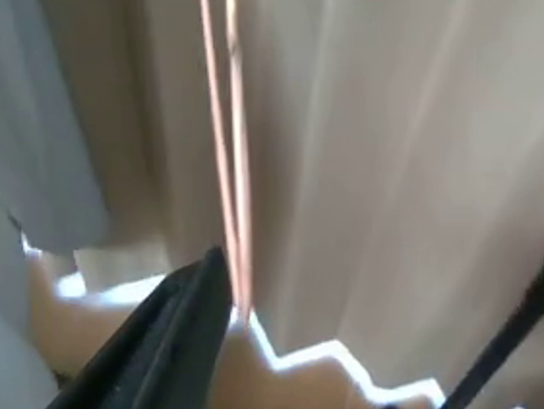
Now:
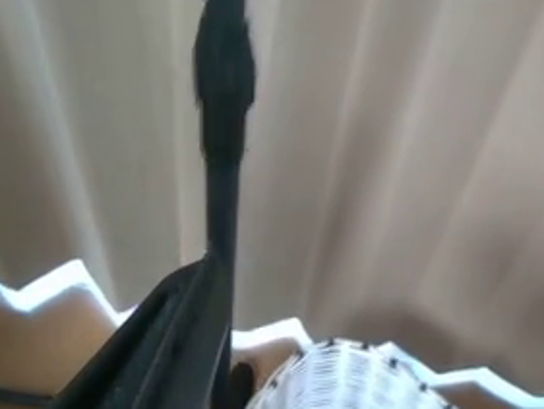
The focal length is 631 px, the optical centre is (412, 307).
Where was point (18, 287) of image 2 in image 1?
hidden
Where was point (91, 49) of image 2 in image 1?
[357, 160]
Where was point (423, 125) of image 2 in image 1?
out of view
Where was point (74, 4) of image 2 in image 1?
[358, 129]
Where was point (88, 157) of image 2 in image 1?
[314, 236]
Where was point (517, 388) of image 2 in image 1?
out of view
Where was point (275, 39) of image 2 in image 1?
[515, 167]
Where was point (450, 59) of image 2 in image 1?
out of view
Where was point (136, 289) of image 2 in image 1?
[307, 339]
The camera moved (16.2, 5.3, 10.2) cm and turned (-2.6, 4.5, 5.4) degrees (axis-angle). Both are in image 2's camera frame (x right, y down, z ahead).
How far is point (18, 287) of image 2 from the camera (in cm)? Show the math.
Match in image 1: hidden, so can't triangulate
Estimated depth: about 92.2 cm
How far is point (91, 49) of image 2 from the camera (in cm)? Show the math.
Match in image 1: (357, 160)
Lens distortion: small
Corrected for the turn = (357, 160) rotated by (2.6, -4.5, -5.4) degrees = (290, 136)
Disparity in x = 290 - 91 = 199 px
Pixels from centre = 290 - 412 = -122 px
Depth = (focal length * move right - pixels from centre * move ahead) / disparity = (631 * 16.2 - (-122) * 10.2) / 199 = (10222.2 - (-1244.4)) / 199 = 11466.6 / 199 = 57.6 cm
